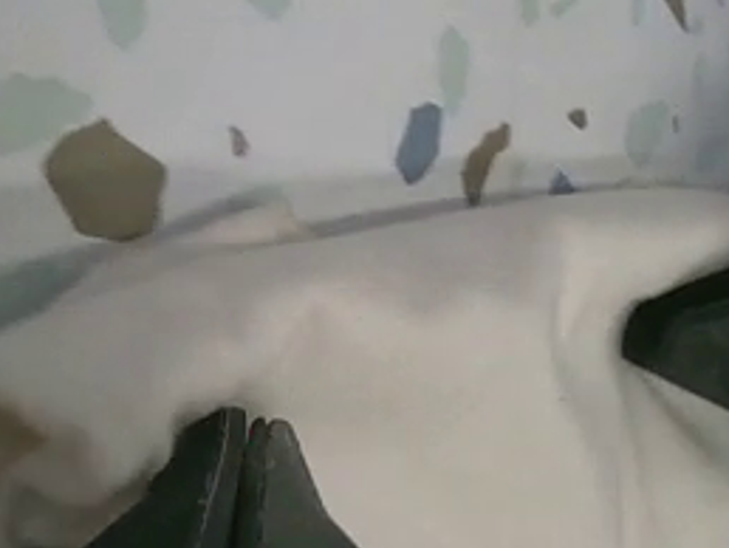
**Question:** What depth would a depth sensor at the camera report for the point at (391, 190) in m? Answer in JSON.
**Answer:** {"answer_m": 0.200}

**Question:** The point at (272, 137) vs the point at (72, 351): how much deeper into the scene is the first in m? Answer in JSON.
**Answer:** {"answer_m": 0.034}

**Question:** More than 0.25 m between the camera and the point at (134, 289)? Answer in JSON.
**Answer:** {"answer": false}

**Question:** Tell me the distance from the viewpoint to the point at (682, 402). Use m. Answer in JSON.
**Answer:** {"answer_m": 0.276}

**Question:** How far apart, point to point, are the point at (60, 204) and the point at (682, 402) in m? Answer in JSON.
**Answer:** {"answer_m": 0.181}

